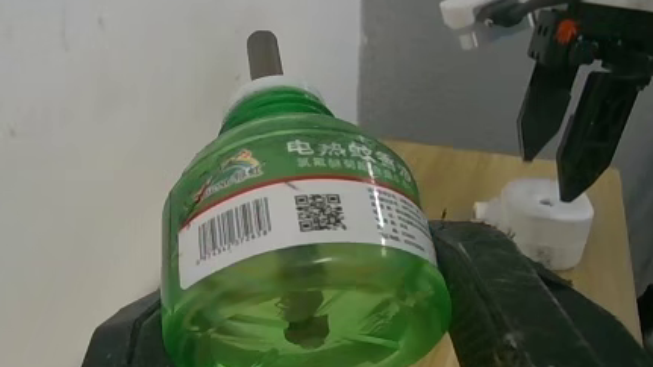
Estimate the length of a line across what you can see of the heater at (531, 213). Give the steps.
True size ~ 6.3 cm
Edge pixels: (497, 197), (587, 241)
Size in pixels = sqrt((587 - 497)**2 + (241 - 197)**2) = 100 px
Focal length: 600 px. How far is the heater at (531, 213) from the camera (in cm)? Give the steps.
Depth = focal length * true size / size in pixels = 600 * 6.3 / 100 = 37.8 cm
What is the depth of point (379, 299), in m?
0.078
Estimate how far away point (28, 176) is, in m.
0.314
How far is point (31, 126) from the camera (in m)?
0.309
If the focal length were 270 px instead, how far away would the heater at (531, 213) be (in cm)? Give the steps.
Depth = focal length * true size / size in pixels = 270 * 6.3 / 100 = 17.0 cm
